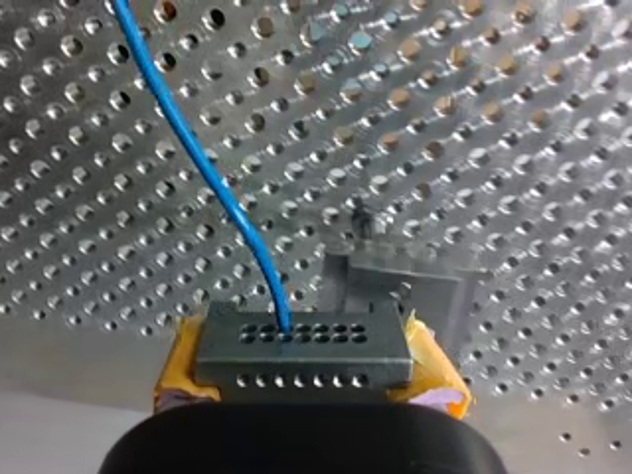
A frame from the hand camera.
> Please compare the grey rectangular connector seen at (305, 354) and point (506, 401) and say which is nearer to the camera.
The closer one is the grey rectangular connector seen at (305, 354).
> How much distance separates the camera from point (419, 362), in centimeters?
I'd estimate 12.0 cm.
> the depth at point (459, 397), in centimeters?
About 11.5 cm.
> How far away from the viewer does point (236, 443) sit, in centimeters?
It's roughly 7.8 cm from the lens.
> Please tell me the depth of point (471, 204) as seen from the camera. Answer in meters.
Roughly 0.281 m from the viewpoint.
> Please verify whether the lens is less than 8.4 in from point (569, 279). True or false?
False
